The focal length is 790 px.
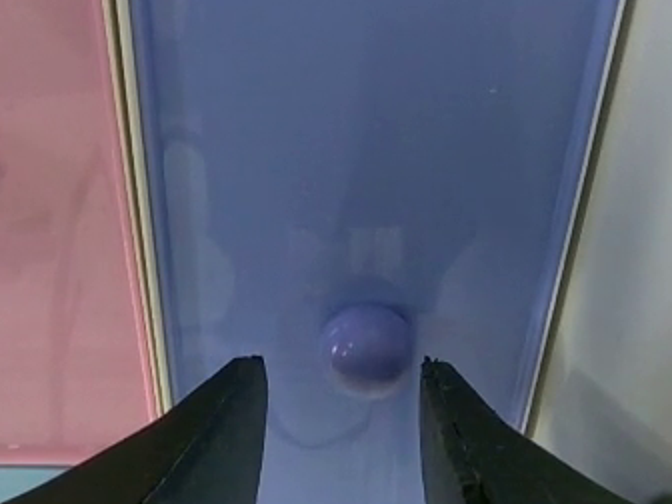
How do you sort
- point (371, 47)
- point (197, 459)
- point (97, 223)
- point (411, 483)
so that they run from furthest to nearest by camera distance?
point (411, 483)
point (97, 223)
point (371, 47)
point (197, 459)

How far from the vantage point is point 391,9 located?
0.12m

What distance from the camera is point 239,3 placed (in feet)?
0.41

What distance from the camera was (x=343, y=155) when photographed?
13.3 cm

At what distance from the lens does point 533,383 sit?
155mm

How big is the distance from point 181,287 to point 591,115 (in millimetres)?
80

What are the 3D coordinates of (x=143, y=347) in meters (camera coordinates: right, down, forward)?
(-0.039, 0.019, 0.159)

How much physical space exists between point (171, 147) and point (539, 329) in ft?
0.25

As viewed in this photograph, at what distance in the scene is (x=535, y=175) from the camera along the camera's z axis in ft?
0.44

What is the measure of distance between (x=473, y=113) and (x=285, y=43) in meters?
0.03

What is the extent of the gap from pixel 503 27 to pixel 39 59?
0.07 meters

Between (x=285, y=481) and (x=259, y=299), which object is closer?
(x=259, y=299)

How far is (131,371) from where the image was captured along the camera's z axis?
0.534ft

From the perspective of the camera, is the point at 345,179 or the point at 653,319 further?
the point at 345,179

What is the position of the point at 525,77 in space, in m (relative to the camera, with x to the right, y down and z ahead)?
(0.030, -0.028, 0.125)

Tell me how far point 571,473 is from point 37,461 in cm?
13.0

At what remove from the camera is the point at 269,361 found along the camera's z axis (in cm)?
15.6

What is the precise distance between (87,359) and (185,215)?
42 millimetres

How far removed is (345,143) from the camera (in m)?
0.13

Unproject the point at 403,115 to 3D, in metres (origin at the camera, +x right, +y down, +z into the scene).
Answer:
(0.011, -0.022, 0.130)

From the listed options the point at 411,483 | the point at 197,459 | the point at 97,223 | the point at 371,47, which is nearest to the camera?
the point at 197,459

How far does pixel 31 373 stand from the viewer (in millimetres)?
166

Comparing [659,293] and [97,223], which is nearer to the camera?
[659,293]
